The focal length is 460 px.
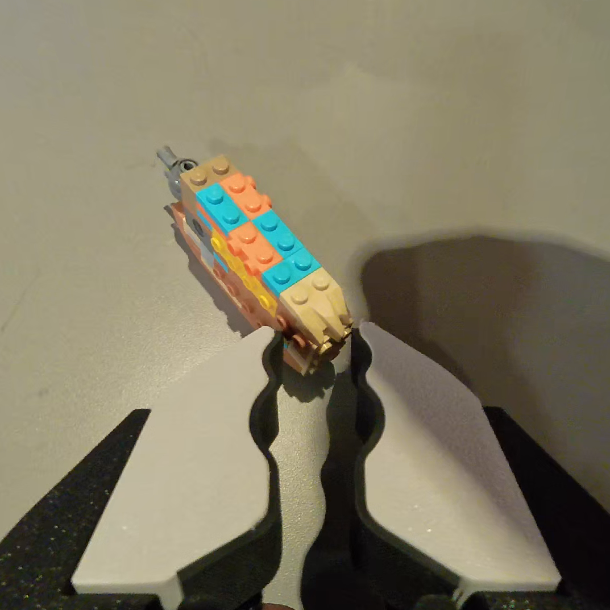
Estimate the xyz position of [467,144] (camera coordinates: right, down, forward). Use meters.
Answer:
(0.079, -0.074, 0.229)

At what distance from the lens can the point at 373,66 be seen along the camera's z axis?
0.243 metres

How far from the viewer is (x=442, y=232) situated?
0.202m

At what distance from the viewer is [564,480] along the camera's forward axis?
73 mm

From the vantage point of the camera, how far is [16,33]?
21.3cm

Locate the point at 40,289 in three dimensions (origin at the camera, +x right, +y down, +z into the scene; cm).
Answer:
(-8.9, -0.4, 16.1)

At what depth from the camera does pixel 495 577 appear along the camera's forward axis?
0.058m

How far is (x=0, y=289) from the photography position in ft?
0.520

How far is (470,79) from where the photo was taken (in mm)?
252

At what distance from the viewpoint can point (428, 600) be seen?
55 mm

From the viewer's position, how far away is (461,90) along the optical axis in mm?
247

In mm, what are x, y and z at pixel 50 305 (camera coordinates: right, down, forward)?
(-85, 2, 159)
